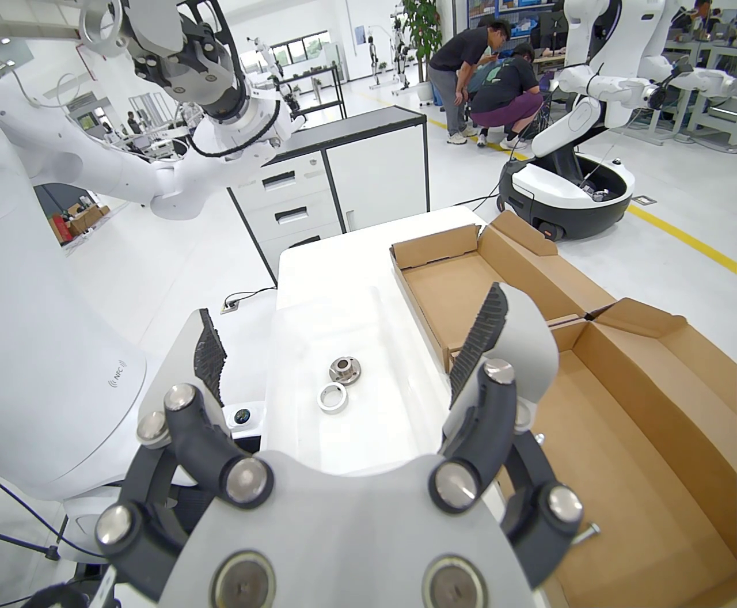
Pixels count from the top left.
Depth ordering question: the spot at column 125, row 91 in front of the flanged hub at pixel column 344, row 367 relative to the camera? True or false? False
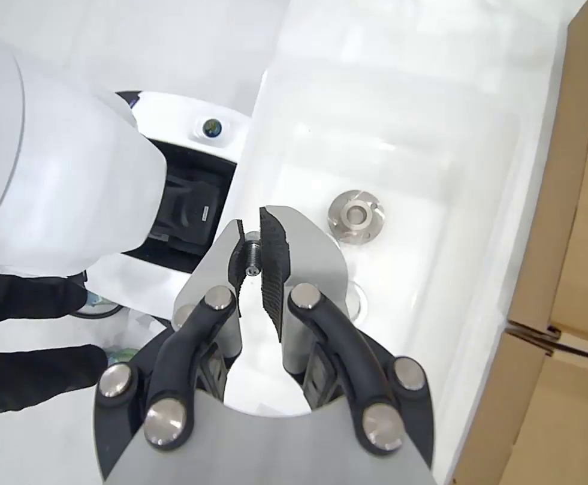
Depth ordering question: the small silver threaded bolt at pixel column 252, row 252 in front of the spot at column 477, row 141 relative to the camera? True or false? True
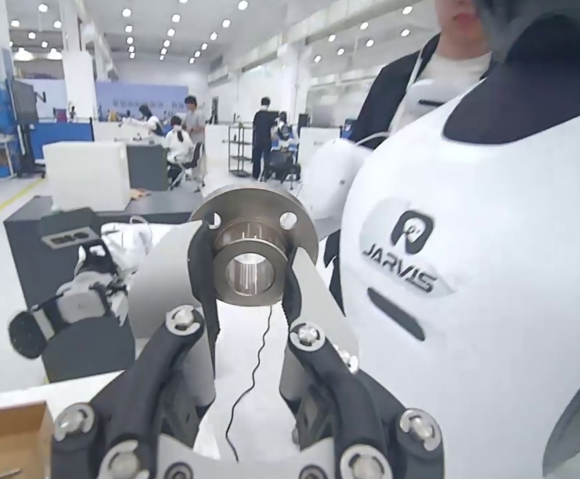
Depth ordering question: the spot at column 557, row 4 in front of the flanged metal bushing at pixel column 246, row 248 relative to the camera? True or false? False
